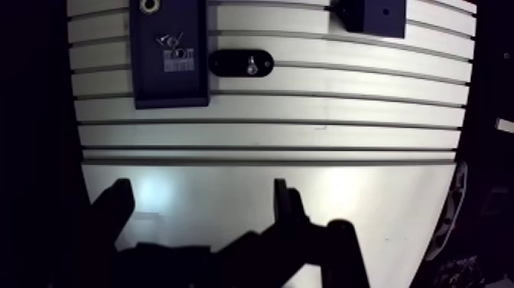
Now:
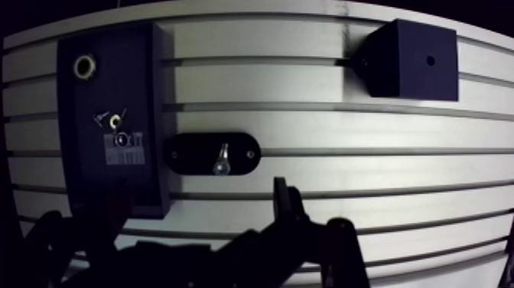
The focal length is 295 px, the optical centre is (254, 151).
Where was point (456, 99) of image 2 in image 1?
[402, 37]
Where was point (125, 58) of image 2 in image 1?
out of view
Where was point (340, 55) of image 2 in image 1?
[328, 4]
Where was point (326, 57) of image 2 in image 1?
[318, 4]
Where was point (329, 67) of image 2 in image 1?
[320, 11]
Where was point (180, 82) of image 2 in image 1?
[220, 16]
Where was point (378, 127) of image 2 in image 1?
[352, 52]
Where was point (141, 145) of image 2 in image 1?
[192, 57]
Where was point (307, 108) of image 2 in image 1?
[304, 36]
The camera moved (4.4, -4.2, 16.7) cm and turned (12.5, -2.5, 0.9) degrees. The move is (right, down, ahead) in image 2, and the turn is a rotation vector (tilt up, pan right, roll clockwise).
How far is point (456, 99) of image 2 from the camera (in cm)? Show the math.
In image 1: (402, 37)
Lens distortion: too large to triangulate
Depth by eye: about 23.9 cm
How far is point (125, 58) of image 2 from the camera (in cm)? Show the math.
In image 1: out of view, so can't triangulate
Depth by eye: about 29.6 cm
